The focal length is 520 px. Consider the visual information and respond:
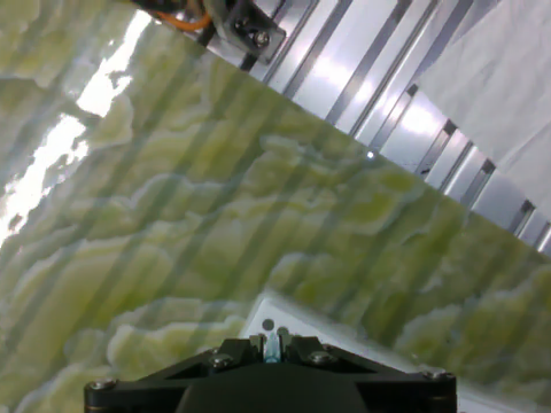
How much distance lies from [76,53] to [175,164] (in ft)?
0.39

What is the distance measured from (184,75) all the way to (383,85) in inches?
6.13

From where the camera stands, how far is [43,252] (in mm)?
403

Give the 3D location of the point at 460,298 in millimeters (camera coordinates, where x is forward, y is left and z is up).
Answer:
(384, -137, -68)

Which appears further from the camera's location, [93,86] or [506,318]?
[93,86]

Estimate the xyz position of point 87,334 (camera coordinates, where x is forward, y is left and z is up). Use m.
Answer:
(0.396, 0.142, -0.097)

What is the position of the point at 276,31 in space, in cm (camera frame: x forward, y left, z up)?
(40.4, 0.0, 13.6)

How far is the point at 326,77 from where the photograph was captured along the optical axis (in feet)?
1.32

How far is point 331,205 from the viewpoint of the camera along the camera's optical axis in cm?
39.3

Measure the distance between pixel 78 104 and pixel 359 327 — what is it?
27.7 centimetres

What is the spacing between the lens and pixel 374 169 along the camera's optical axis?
1.291 ft

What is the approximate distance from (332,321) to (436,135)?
0.530 feet

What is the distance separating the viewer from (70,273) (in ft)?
1.31

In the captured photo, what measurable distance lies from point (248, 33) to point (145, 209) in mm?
157

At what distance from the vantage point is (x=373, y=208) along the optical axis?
1.285 feet

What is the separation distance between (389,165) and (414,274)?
8.4cm

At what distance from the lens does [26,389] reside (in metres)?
0.40

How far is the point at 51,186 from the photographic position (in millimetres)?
406

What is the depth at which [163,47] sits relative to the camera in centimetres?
40.8
